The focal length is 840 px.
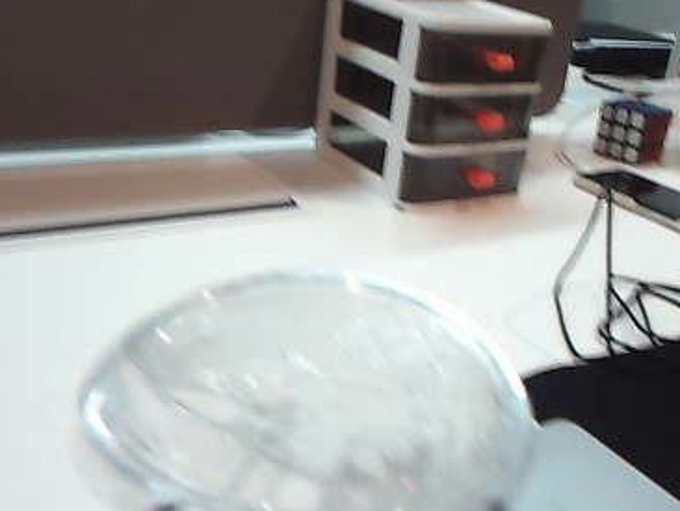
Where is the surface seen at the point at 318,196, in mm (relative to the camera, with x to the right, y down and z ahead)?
(-18, -49, 696)

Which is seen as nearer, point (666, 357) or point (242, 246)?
point (666, 357)

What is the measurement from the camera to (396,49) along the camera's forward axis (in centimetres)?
66.0

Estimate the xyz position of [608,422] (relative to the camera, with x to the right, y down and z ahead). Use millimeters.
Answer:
(135, 84, 421)

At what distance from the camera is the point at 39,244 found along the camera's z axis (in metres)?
0.56

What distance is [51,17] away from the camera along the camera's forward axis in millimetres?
642

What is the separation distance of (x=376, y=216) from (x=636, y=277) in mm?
205

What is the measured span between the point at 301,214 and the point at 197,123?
0.495ft

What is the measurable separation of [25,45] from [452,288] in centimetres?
36.5

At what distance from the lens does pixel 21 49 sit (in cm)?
64.3

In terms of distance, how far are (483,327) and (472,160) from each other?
21.4 cm

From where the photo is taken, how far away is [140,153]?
0.74m

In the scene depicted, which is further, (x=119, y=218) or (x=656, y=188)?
(x=656, y=188)

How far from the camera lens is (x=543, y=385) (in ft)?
1.48

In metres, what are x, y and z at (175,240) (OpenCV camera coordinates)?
(-0.111, -0.011, 0.587)

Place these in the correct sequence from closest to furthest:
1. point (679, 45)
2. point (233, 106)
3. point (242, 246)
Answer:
point (242, 246)
point (233, 106)
point (679, 45)

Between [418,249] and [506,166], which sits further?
[506,166]

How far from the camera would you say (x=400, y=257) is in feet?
1.97

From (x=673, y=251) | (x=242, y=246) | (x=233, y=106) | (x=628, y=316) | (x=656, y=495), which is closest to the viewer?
(x=656, y=495)

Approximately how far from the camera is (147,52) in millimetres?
689

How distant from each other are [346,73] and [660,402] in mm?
406

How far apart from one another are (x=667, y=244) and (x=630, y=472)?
0.37m

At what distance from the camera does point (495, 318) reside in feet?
1.73
